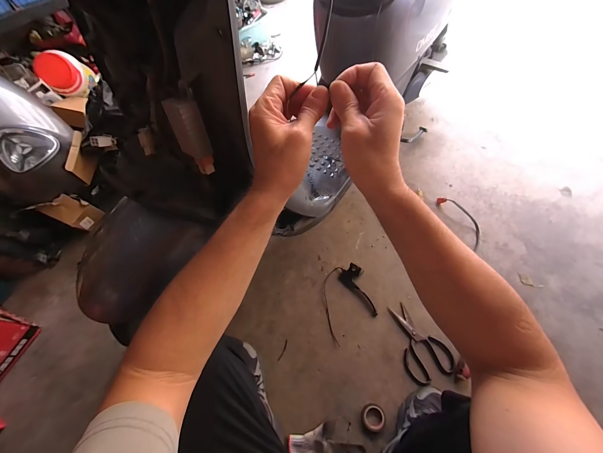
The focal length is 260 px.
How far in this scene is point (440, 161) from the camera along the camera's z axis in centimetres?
111.2

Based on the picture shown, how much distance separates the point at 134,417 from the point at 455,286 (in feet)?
1.067

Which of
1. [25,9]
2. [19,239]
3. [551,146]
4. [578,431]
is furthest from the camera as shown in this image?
[25,9]

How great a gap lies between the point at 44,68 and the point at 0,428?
1.361 metres

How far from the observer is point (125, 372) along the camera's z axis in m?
0.258

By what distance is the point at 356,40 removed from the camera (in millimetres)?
723

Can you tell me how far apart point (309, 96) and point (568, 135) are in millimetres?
1508

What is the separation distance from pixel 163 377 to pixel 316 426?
1.948 ft

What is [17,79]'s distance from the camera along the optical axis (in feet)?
3.666

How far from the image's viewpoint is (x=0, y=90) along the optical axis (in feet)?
3.185

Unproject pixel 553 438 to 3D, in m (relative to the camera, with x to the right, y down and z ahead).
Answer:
(0.197, 0.166, 0.200)

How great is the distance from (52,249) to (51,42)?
181.1 centimetres

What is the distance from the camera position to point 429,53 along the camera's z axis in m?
1.054

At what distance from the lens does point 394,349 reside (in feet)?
2.507

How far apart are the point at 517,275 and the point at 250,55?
190.9cm

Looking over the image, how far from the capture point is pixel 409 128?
4.121ft

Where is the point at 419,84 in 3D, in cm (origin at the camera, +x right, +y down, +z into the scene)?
(43.8, -52.8, 95.0)

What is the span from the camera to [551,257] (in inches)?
34.61

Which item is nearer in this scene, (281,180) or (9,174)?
(281,180)

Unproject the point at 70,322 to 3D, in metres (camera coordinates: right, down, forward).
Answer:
(-0.831, 0.345, 0.916)

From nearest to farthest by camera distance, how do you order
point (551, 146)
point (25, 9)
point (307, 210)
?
point (307, 210), point (551, 146), point (25, 9)

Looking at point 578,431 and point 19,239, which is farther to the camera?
point 19,239

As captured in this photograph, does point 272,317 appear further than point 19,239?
No
